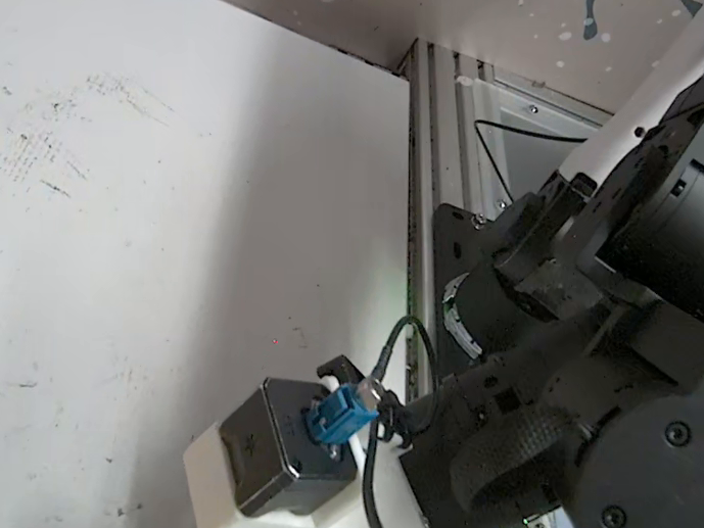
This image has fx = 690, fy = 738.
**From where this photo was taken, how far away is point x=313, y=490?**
21.4 cm

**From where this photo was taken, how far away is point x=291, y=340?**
45.7 cm

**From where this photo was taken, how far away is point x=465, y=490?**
27.2 cm

